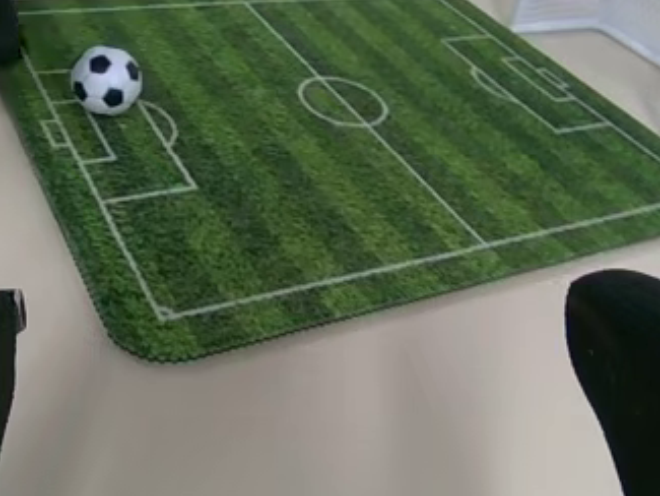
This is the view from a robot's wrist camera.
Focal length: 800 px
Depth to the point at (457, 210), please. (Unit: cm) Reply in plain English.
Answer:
The estimated depth of the point at (457, 210) from the camera is 25.5cm.
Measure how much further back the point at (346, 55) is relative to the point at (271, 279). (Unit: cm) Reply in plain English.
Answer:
The point at (346, 55) is more remote from the camera than the point at (271, 279) by 11.6cm.
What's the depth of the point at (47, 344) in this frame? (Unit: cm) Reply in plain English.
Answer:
The point at (47, 344) lies at roughly 18.1cm from the camera.
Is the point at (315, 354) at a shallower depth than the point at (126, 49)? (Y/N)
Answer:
Y
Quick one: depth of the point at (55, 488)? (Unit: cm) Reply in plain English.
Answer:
Seen from the camera, the point at (55, 488) lies at a depth of 15.3cm.
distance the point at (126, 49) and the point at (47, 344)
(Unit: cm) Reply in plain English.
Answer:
The point at (47, 344) lies at a distance from the point at (126, 49) of about 15.1cm.
